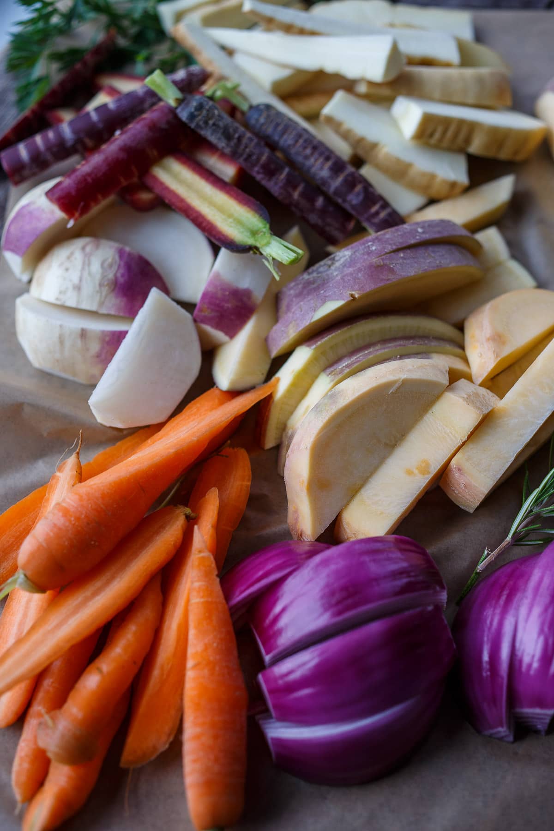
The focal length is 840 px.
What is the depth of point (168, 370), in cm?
37.4
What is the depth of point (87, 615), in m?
0.303
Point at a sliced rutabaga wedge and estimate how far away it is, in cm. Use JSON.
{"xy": [331, 352], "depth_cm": 36.7}
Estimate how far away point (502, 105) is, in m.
0.443
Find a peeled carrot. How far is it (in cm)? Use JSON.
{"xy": [168, 652], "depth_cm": 30.8}
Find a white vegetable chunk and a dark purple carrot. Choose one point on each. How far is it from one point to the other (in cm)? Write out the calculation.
White vegetable chunk: pixel (468, 129), depth ~ 41.9 cm
Dark purple carrot: pixel (256, 160), depth ~ 39.7 cm
Gap across the image ~ 10.7 cm
Depth gap = 41.9 - 39.7 = 2.2 cm
Straight-line distance = sqrt(gap across the image**2 + depth gap**2) = sqrt(10.7**2 + 2.2**2) = 10.9 cm
